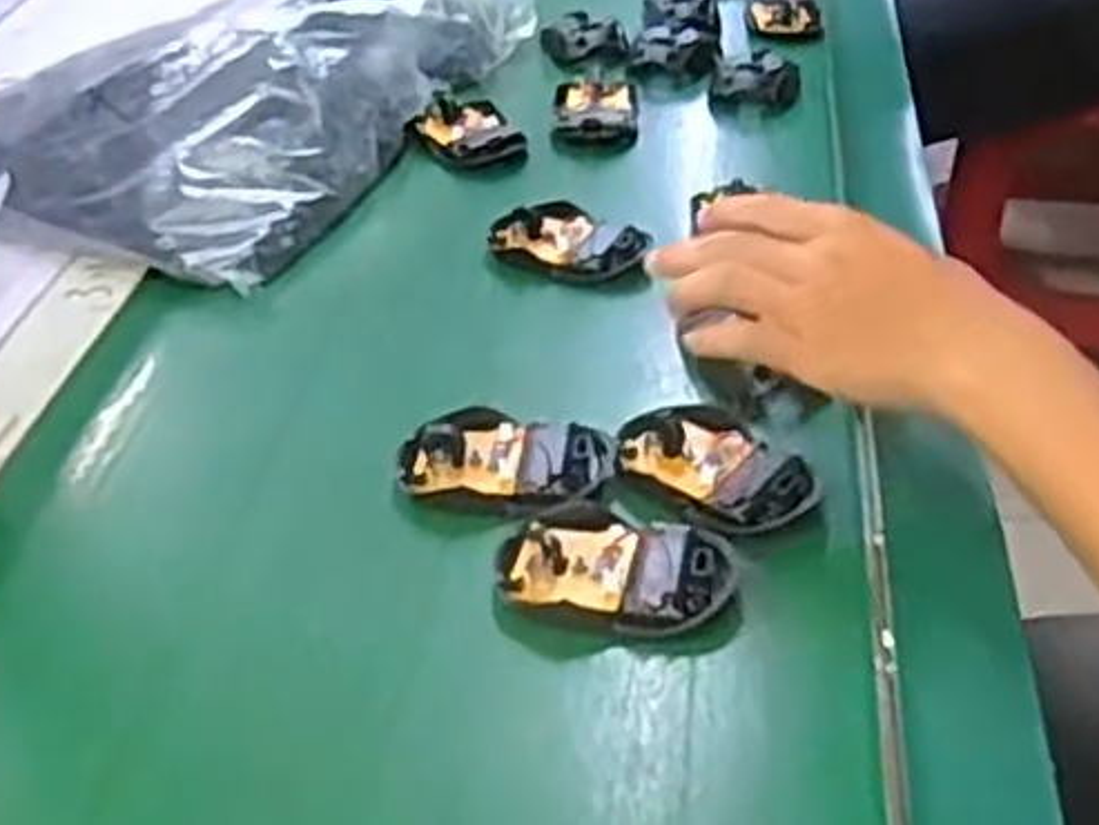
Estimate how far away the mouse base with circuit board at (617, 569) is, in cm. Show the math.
Endpoints: (500, 544), (734, 598)
Actual span ~ 9.8 cm
Apparent span = sqrt((734 - 500)**2 + (598 - 544)**2) = 240 px
Focal length ~ 1360 px
Depth = focal length * actual span / apparent span = 1360 * 9.8 / 240 = 55.5 cm
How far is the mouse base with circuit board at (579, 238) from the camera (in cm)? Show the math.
Endpoints: (494, 220), (641, 264)
Actual span ~ 8.8 cm
Apparent span = sqrt((641 - 494)**2 + (264 - 220)**2) = 153 px
Depth = focal length * actual span / apparent span = 1360 * 8.8 / 153 = 78.2 cm
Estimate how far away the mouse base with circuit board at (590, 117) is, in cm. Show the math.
Endpoints: (553, 113), (638, 113)
Actual span ~ 5.8 cm
Apparent span = 638 - 553 = 85 px
Depth = focal length * actual span / apparent span = 1360 * 5.8 / 85 = 92.8 cm
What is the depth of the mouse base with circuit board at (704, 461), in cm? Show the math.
Endpoints: (633, 417), (800, 518)
Actual span ~ 8.7 cm
Apparent span = sqrt((800 - 633)**2 + (518 - 417)**2) = 195 px
Depth = focal length * actual span / apparent span = 1360 * 8.7 / 195 = 60.7 cm
